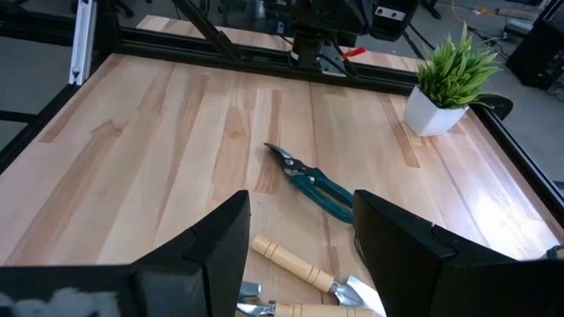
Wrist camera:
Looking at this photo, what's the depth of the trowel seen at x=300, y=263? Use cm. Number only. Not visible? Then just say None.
29.0
